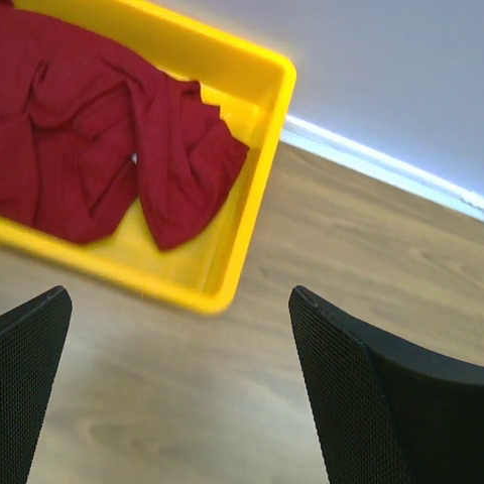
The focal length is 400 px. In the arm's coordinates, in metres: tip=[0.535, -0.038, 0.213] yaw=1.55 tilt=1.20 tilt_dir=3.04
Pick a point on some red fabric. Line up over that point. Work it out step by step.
Red fabric: pixel (26, 110)
Where the gripper would land: (142, 341)
Error right in the image ≈ -0.109 m
Error up in the image ≈ 0.191 m
Image right, in the arm's axes = (cos(yaw), sin(yaw)) = (cos(1.55), sin(1.55)) = (0.021, 1.000)
Image up, in the arm's axes = (-sin(yaw), cos(yaw)) = (-1.000, 0.021)
Move = error right × image right + error up × image up = -0.109 × (0.021, 1.000) + 0.191 × (-1.000, 0.021) = (-0.193, -0.105) m
Goal = tip + move = (0.535, -0.038) + (-0.193, -0.105) = (0.342, -0.143) m
Distance to move = √((-0.193)² + (-0.105)²) = 0.220 m
Lined up to begin with (within 0.02 m)? 0.220 ≥ 0.02, so no
